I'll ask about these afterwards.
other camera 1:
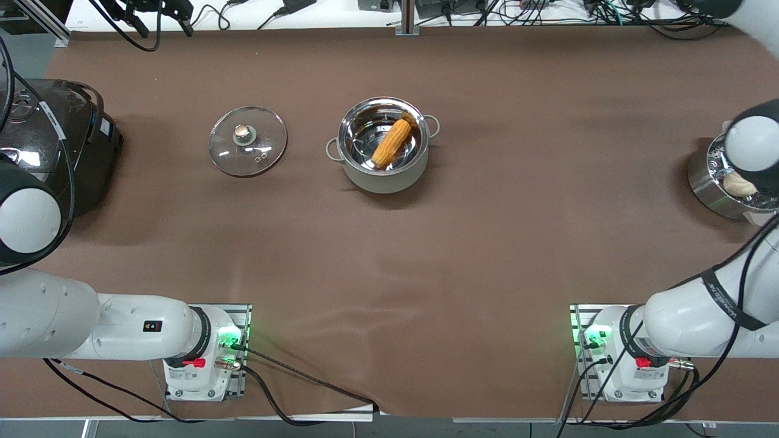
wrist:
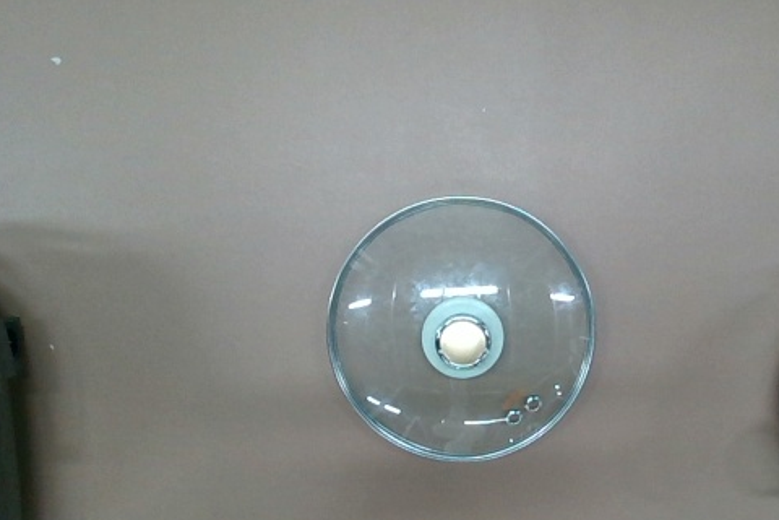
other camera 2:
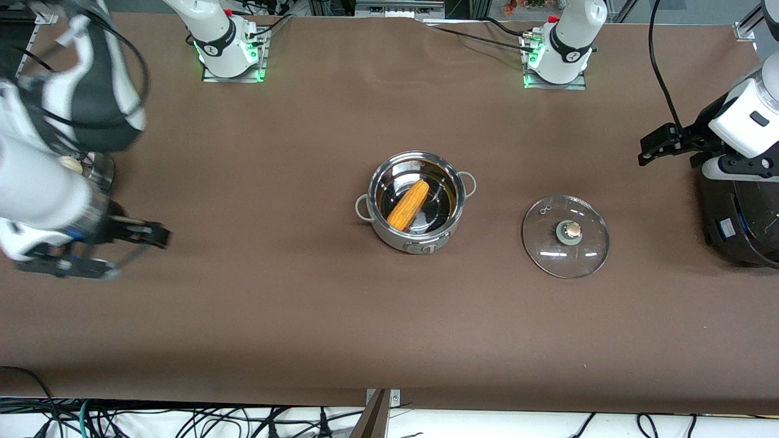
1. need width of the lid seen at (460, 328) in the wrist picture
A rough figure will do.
24cm
